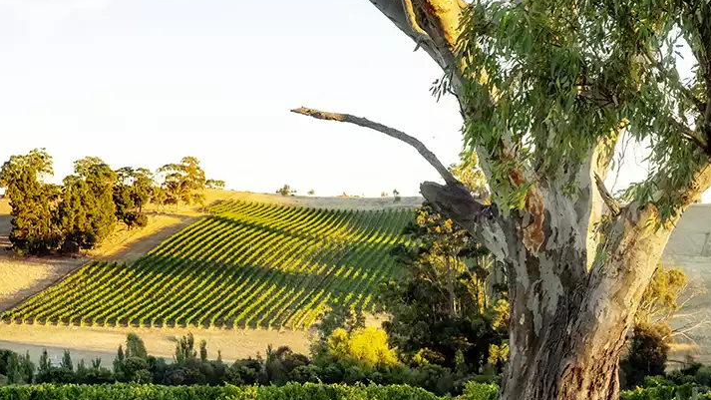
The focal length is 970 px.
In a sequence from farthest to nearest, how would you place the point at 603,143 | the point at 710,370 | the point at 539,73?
the point at 710,370 → the point at 603,143 → the point at 539,73

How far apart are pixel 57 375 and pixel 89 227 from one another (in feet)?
140

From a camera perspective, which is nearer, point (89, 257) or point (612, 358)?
point (612, 358)

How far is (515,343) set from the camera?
11.7m

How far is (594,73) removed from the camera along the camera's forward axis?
312 inches

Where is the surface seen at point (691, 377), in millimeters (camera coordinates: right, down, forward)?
(11480, 6063, 32941)

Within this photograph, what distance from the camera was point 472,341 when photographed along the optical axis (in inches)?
1491

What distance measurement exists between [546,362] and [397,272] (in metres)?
56.3

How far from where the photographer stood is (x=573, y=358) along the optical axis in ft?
36.1

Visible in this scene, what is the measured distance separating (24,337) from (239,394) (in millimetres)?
35095

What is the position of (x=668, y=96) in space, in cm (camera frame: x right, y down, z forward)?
(262, -87, 805)

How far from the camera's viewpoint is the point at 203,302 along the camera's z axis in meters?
59.5

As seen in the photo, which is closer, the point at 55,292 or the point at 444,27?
the point at 444,27

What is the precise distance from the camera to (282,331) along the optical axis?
53.0 m

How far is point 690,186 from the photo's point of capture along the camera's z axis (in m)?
10.4

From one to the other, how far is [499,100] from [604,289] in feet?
11.8

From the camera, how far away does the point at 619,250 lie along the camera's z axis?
11.1 meters

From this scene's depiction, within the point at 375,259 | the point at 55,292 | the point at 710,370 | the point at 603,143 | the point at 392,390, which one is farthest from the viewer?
the point at 375,259

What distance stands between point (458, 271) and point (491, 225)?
29544 millimetres

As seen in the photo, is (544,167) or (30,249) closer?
(544,167)

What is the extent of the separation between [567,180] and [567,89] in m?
3.87

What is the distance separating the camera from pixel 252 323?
54541mm

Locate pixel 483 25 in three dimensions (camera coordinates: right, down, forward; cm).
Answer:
(111, -152, 840)
